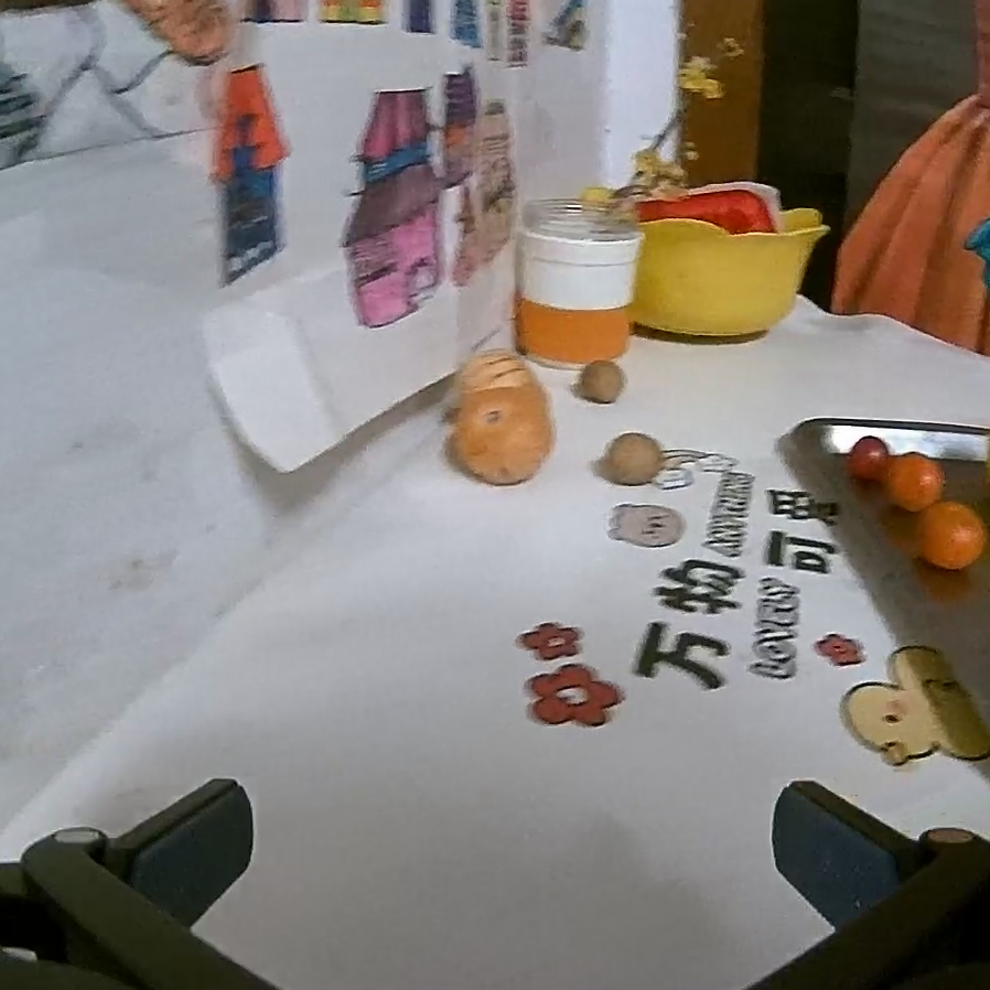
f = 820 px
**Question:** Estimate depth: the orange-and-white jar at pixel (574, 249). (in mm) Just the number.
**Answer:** 495

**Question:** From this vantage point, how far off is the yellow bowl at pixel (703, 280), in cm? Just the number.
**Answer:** 55.6

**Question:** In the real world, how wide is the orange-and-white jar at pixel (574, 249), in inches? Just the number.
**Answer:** 3.1

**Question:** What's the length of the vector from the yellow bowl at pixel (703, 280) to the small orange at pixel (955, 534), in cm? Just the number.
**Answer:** 31.1

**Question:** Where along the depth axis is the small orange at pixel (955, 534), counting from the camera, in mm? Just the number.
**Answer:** 325

